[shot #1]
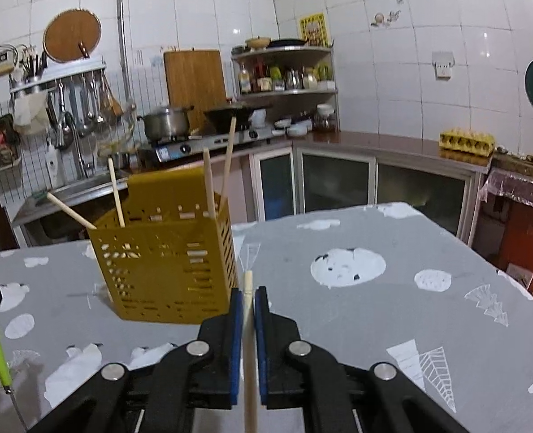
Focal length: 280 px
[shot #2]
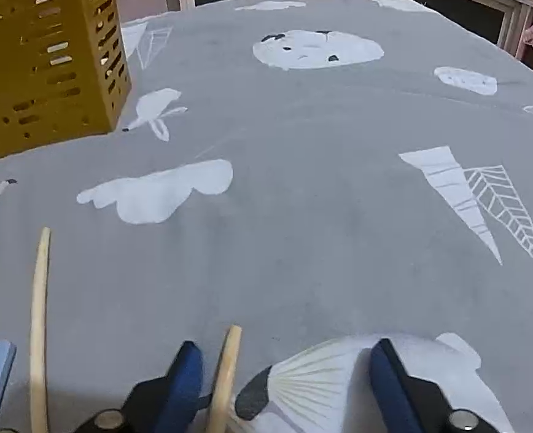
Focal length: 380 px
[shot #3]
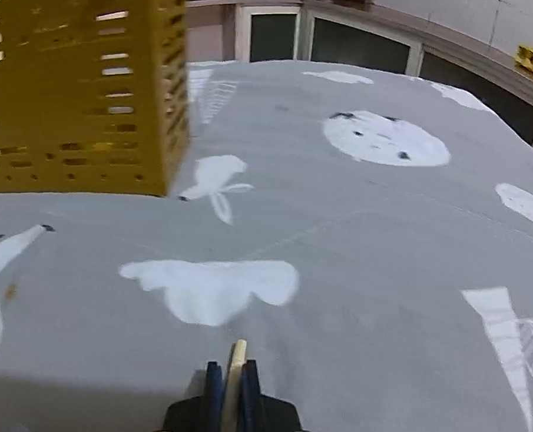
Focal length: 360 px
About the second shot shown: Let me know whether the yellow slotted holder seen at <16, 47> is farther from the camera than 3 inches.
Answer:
yes
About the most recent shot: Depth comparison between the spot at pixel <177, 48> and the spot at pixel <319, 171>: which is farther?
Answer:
spot at pixel <319, 171>
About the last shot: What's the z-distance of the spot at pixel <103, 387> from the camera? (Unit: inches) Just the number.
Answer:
4.5
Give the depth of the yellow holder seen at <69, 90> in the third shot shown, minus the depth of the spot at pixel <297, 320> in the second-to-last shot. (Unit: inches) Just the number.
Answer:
1.4
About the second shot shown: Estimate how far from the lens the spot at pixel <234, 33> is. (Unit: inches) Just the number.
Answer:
12.8
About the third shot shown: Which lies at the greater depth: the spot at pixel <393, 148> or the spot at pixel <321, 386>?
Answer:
spot at pixel <393, 148>
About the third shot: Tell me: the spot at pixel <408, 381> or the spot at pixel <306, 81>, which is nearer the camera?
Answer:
spot at pixel <408, 381>
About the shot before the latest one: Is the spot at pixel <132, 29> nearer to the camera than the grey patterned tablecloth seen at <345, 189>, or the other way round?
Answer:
grey patterned tablecloth seen at <345, 189>
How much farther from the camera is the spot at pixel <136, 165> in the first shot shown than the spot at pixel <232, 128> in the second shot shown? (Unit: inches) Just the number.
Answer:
45.6
